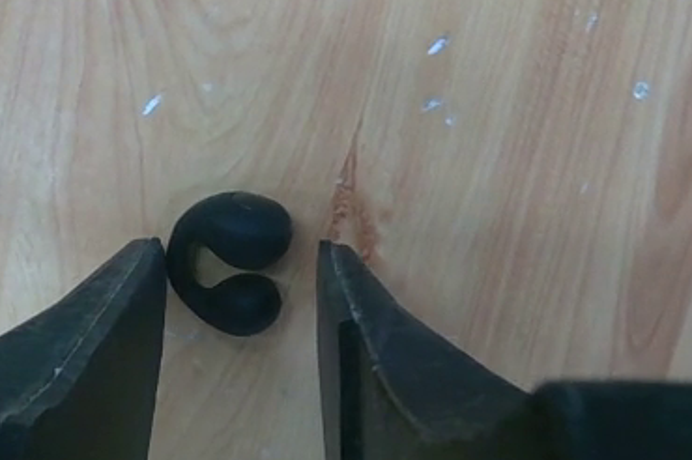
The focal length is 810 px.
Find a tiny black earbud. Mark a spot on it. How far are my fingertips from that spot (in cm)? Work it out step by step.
Where the fingertips would meet: at (232, 266), depth ~ 14.9 cm
Tiny black earbud: at (236, 225), depth ~ 14.7 cm
Ahead = object depth - fingertip depth = 14.7 - 14.9 = -0.2 cm
Right of the fingertips ~ 0.1 cm
Down from the fingertips ~ -0.8 cm
Distance = sqrt(ahead**2 + right**2 + down**2) = sqrt((-0.2)**2 + 0.1**2 + (-0.8)**2) = 0.8 cm
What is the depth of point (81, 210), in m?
0.154
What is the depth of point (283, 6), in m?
0.149
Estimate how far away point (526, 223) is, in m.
0.156
